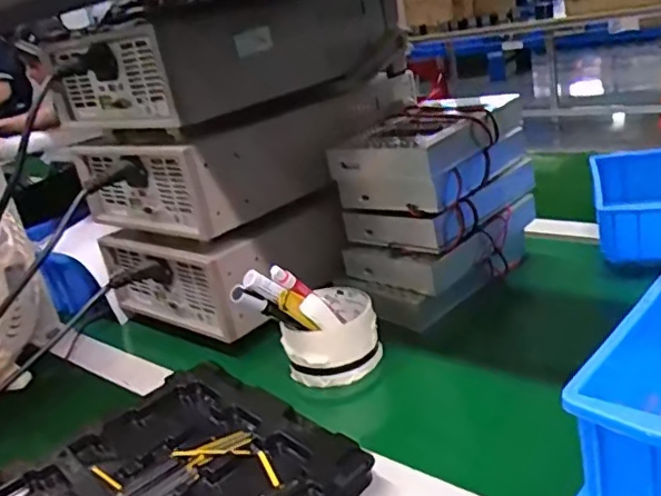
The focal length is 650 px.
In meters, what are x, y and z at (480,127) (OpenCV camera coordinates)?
(0.146, -0.118, 0.630)

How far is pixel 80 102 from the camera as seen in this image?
0.674 metres

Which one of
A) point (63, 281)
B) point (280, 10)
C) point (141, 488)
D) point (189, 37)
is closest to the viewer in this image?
point (141, 488)

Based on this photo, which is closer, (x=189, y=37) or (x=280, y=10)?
(x=189, y=37)

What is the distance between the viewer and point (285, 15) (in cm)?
62.0

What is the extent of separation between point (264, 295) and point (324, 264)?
0.194m

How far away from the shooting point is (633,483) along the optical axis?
283mm

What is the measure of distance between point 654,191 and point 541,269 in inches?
7.83

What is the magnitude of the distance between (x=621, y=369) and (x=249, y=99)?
1.380ft

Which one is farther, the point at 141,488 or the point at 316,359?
the point at 316,359

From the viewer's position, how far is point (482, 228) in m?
0.657

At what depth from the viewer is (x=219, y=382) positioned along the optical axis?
21.56 inches

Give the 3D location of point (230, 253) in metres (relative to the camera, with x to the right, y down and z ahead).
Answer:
(-0.094, 0.005, 0.620)

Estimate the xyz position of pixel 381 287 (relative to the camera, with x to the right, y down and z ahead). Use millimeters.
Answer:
(51, 39, 652)

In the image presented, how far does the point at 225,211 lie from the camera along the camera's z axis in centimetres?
60.9

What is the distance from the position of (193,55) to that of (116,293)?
0.287 metres

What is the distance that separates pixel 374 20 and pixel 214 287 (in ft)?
1.133

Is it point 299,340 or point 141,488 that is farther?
point 299,340

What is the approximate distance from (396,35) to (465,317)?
333 mm

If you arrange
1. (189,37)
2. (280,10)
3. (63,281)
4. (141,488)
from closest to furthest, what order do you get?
(141,488) → (189,37) → (280,10) → (63,281)

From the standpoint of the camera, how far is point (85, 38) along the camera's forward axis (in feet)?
2.188

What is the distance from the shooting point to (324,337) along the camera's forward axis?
54.9 centimetres

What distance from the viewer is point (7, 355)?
614 millimetres
